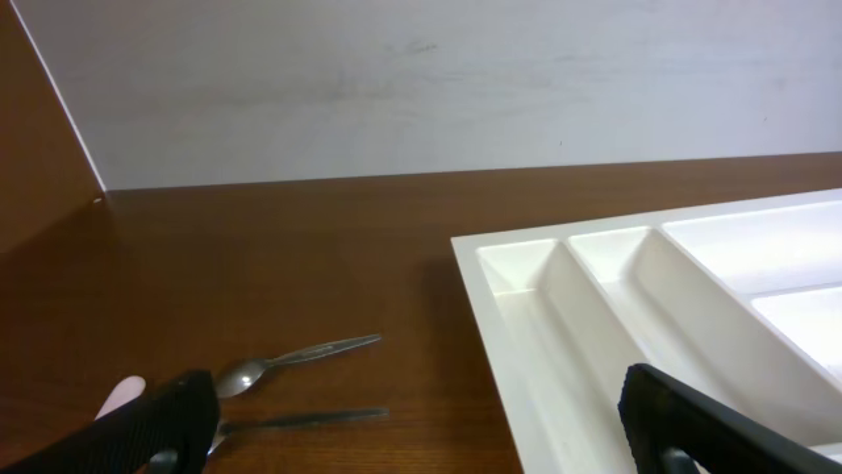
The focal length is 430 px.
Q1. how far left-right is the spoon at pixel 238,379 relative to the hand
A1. Just about 13.4 cm left.

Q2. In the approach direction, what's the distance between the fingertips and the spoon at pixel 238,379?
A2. Around 16.2 cm to go.

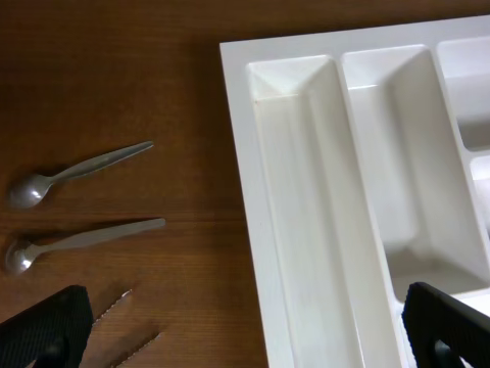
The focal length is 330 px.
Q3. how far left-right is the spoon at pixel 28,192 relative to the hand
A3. Just about 18.5 cm left.

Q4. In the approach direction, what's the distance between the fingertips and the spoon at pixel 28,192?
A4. Around 17.2 cm to go.

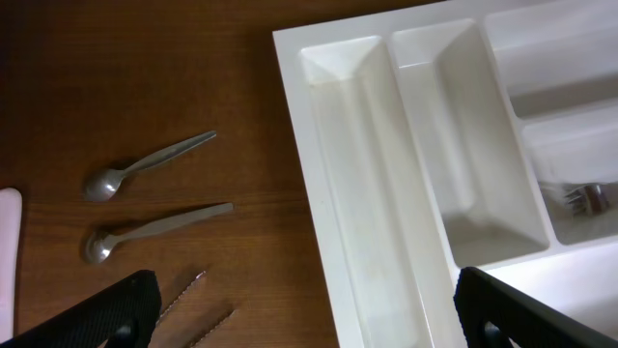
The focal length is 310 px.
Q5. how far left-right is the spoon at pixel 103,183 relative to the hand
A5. Just about 18.2 cm left.

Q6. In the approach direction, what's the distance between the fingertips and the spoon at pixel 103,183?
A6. Around 17.2 cm to go.

